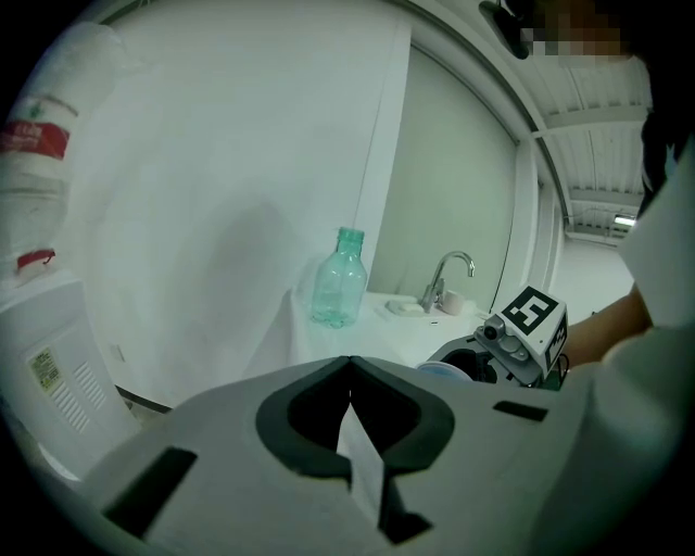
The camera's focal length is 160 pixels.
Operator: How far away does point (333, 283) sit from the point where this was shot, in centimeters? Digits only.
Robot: 38
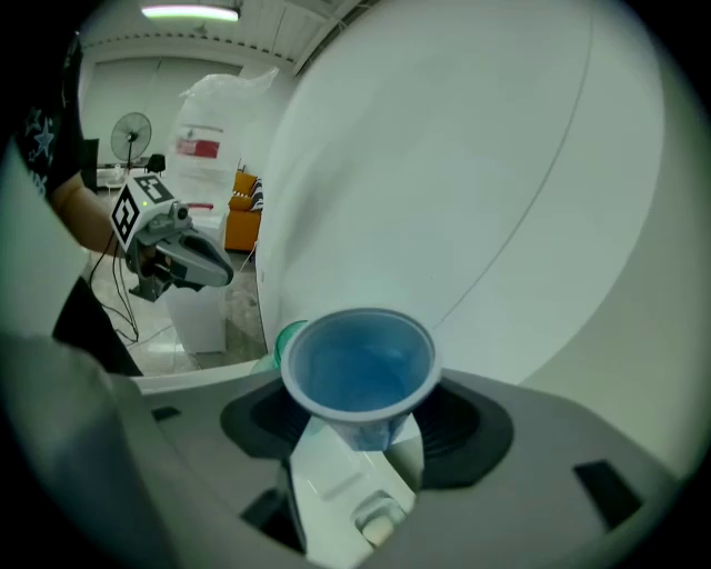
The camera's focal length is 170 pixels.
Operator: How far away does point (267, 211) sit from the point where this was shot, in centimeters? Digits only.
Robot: 113
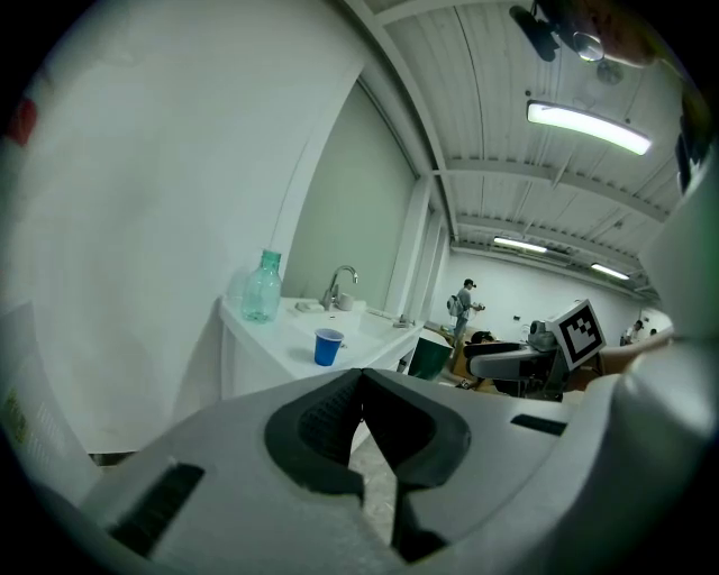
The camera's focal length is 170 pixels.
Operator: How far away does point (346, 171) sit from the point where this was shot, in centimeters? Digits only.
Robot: 106
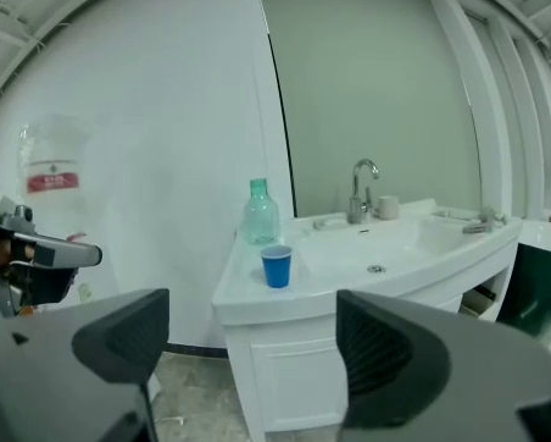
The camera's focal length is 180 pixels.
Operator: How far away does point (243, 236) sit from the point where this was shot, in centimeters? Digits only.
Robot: 74
